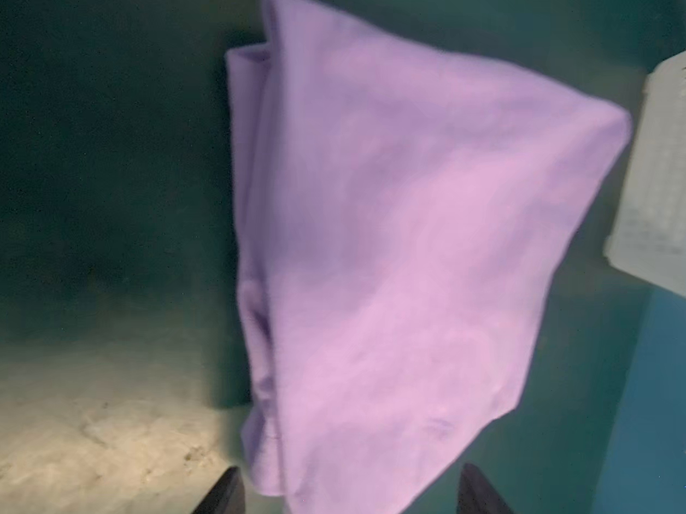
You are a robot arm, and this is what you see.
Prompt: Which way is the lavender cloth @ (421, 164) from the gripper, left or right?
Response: right

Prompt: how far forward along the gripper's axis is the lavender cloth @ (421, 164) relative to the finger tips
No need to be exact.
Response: approximately 9 cm

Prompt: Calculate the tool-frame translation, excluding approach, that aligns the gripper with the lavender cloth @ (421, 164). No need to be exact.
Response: right 3 cm; up 5 cm

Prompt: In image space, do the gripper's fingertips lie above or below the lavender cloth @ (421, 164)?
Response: below

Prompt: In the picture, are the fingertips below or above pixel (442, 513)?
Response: above

